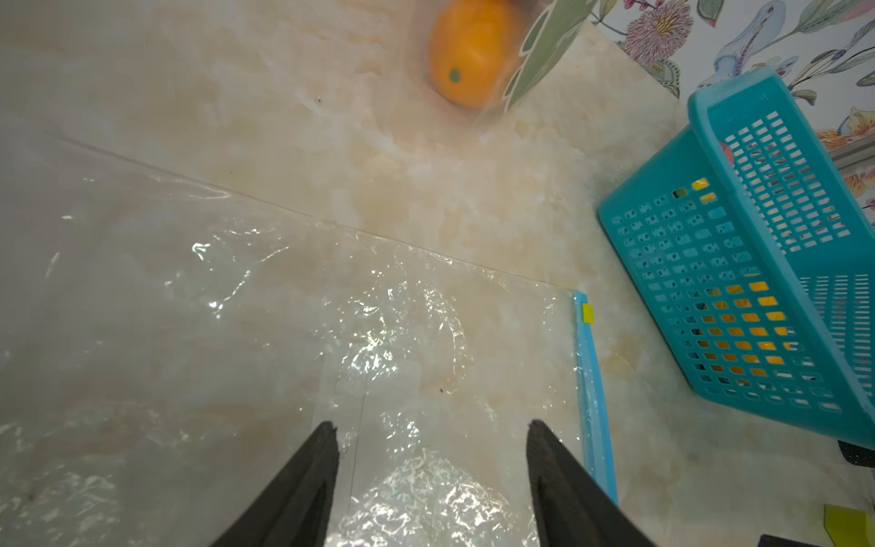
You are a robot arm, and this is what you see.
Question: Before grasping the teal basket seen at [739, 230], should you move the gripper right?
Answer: Yep

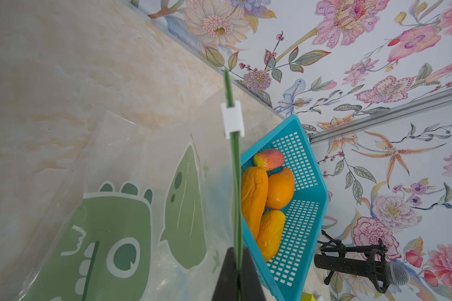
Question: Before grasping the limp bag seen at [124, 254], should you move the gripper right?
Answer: Nope

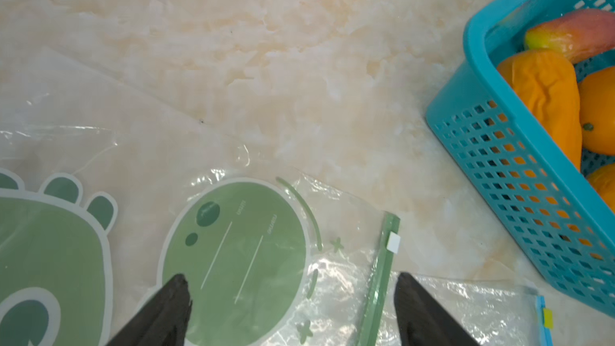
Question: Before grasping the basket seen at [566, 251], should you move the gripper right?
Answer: Yep

